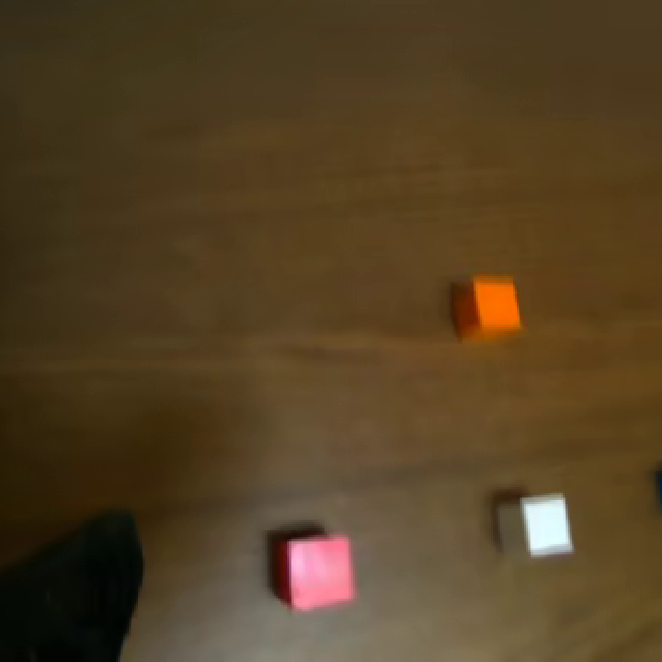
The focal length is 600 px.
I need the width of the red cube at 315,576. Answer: Approx. 3.1 centimeters
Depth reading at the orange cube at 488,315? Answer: Approx. 32.4 centimeters
